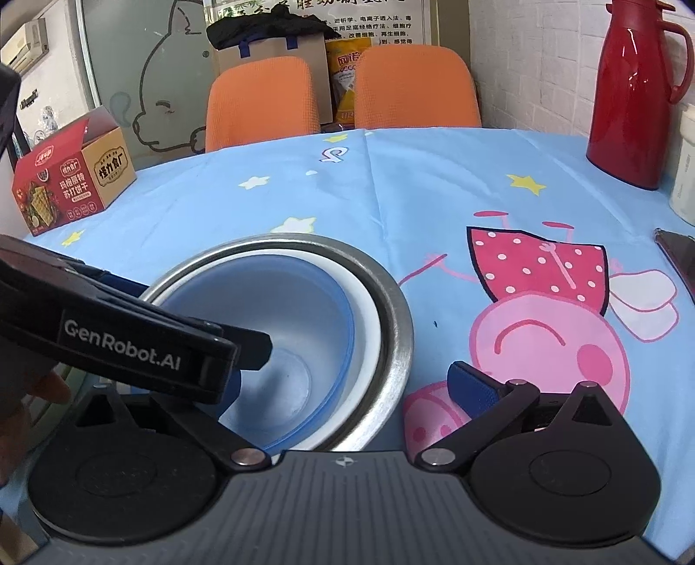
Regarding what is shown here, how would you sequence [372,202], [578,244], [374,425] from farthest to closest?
[372,202] > [578,244] > [374,425]

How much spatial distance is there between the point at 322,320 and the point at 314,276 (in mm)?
22

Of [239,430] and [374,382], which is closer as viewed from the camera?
[374,382]

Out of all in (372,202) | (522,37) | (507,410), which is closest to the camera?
(507,410)

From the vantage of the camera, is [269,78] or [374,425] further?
[269,78]

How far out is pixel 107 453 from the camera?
0.04 meters

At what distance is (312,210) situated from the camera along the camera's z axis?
0.934 feet

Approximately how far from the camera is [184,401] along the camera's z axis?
0.08m

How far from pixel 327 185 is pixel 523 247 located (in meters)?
0.20

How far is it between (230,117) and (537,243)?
2.945ft

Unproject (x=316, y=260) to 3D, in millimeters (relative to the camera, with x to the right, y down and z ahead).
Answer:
(-14, -11, 150)

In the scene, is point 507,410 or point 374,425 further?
point 374,425

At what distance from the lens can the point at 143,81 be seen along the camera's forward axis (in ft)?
3.63

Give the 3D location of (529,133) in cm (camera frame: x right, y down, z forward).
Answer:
(30.3, -25.1, 43.5)

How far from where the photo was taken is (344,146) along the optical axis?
414 mm

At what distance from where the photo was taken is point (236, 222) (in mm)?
288

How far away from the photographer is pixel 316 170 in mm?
357

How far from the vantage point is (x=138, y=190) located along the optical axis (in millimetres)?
416

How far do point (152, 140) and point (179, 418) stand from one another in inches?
68.95

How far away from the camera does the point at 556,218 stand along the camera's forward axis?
24.4 centimetres

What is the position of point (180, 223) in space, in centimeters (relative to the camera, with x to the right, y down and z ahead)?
(-17.4, -6.4, 30.4)

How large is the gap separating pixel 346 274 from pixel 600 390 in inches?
4.31

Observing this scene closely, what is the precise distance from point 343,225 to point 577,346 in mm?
194
